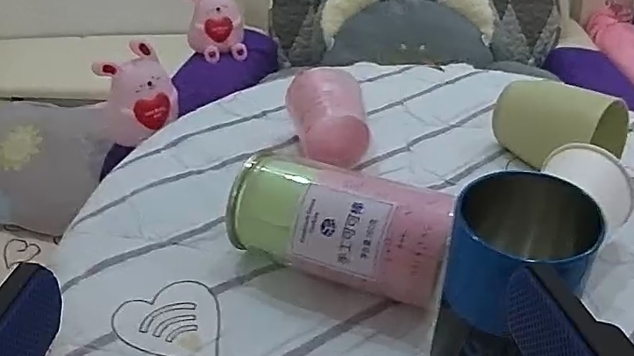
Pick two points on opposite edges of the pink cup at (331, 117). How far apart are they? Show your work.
Real size ≈ 5.8 cm
Endpoints: (293, 127), (365, 110)
Apparent size = √((365 − 293)² + (127 − 110)²) = 74 px
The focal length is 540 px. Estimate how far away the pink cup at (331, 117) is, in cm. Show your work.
Distance = focal length × real size / apparent size = 540 × 5.8 / 74 = 42.3 cm
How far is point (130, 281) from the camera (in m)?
0.32
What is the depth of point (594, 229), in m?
0.19
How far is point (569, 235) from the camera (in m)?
0.21
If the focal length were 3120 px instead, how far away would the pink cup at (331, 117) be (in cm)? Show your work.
Distance = focal length × real size / apparent size = 3120 × 5.8 / 74 = 244.5 cm
